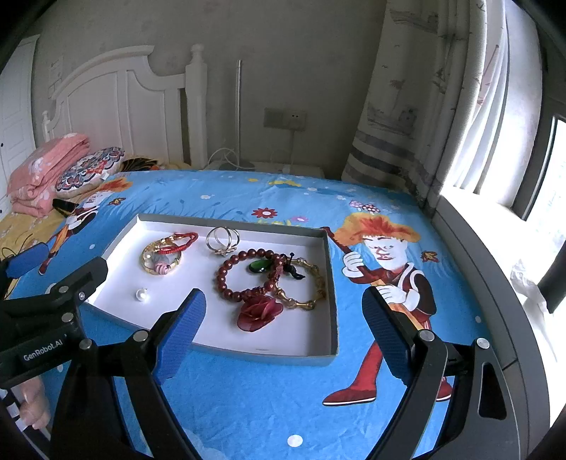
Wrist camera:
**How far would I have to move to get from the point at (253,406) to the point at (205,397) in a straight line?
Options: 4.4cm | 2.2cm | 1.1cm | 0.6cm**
4.4cm

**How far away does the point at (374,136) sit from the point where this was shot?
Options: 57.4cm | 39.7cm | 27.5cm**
57.4cm

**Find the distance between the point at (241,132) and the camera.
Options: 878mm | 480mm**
878mm

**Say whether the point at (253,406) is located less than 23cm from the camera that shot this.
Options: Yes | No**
Yes

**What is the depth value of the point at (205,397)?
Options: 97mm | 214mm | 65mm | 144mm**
144mm

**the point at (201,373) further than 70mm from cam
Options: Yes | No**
Yes

